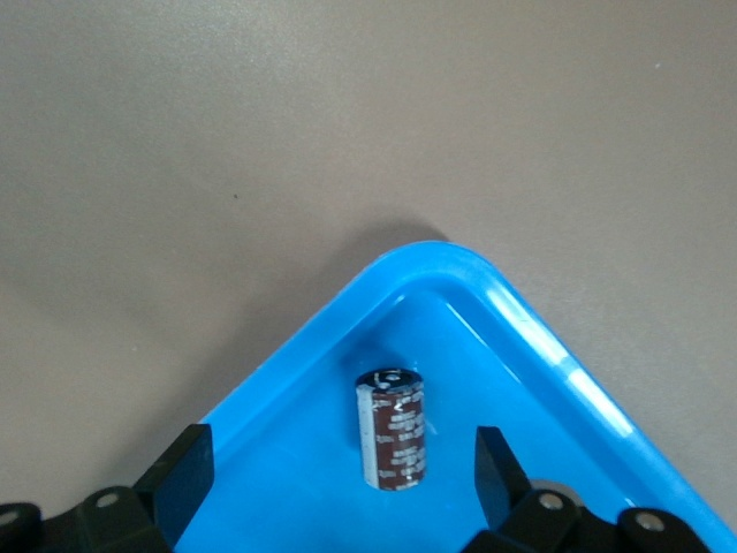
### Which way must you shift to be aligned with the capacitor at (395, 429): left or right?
right

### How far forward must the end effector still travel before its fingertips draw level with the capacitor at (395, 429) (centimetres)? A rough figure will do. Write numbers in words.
two centimetres

